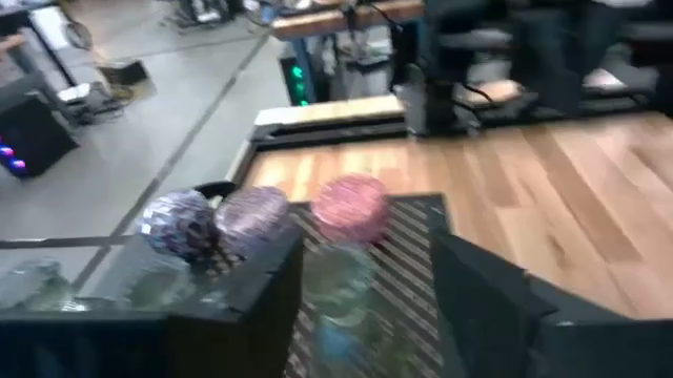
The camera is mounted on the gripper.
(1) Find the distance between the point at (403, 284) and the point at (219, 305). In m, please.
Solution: 0.202 meters
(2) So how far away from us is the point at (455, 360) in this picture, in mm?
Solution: 202 millimeters
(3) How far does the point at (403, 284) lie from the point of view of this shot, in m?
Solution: 0.246 meters
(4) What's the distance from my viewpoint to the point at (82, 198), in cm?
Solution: 218.8 centimeters
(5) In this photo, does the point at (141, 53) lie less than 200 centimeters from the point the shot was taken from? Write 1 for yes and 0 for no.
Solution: 0
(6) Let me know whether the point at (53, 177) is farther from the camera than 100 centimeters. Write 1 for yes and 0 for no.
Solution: 1
